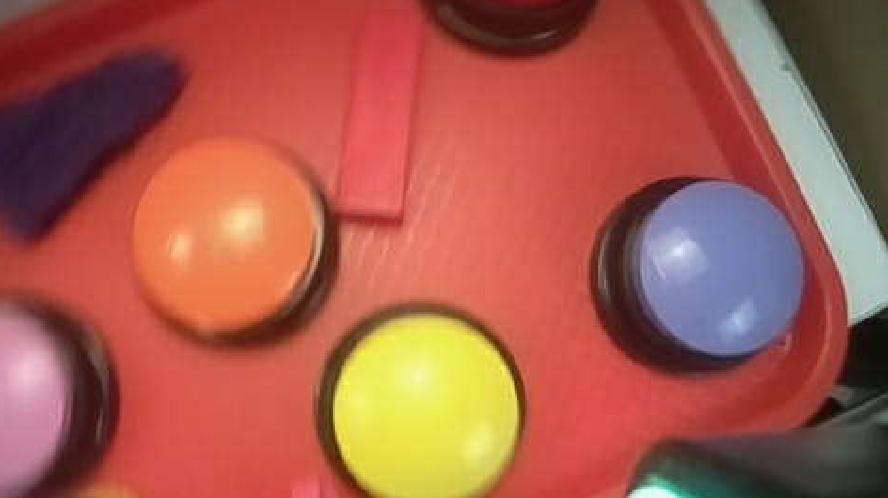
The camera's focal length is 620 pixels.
the block real width: 2.8 cm.
